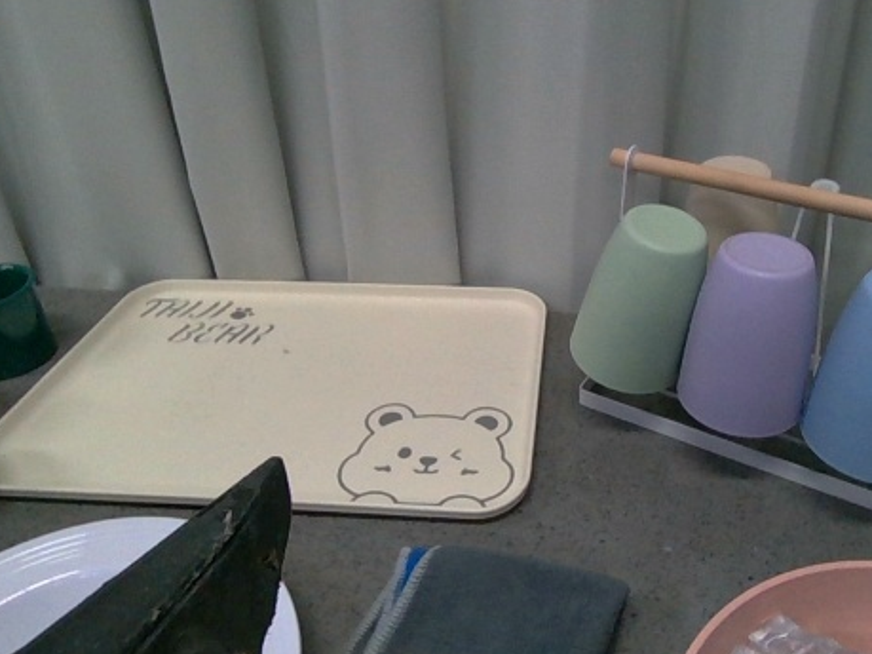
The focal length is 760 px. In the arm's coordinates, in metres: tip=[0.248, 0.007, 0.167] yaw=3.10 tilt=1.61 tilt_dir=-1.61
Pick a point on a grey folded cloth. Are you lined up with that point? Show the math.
Grey folded cloth: pixel (504, 641)
Where the gripper would land, going straight down: below the picture
Gap right in the picture ≈ -0.025 m
Gap up in the picture ≈ 0.175 m
Picture right, in the arm's axes = (cos(yaw), sin(yaw)) = (cos(3.10), sin(3.10)) = (-0.999, 0.042)
Picture up, in the arm's axes = (-sin(yaw), cos(yaw)) = (-0.042, -0.999)
Move = gap right × picture right + gap up × picture up = -0.025 × (-0.999, 0.042) + 0.175 × (-0.042, -0.999) = (0.018, -0.176) m
Target = tip + move = (0.248, 0.007) + (0.018, -0.176) = (0.266, -0.169) m
Length of the move = √(0.018² + (-0.176)²) = 0.177 m
Lined up (within 0.02 m)? 0.177 ≥ 0.02, so no
